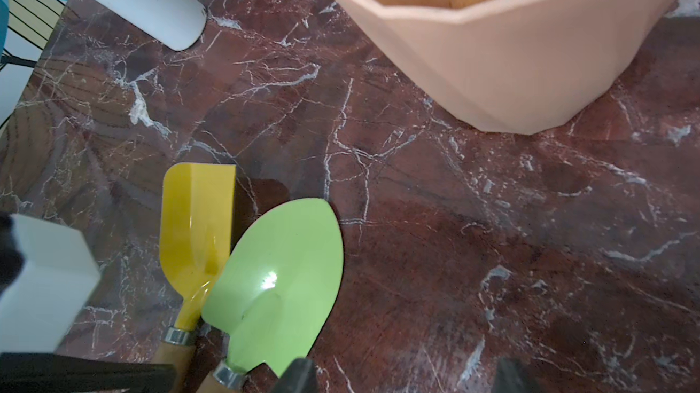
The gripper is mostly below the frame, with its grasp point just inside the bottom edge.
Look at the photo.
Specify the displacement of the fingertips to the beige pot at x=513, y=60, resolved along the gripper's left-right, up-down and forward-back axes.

Right: 31 mm / up: 68 mm / forward: 46 mm.

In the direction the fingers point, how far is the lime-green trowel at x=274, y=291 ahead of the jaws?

108 mm.

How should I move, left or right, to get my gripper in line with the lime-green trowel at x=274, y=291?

Left.

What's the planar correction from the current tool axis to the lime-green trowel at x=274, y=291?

Left: 82 mm / down: 76 mm.

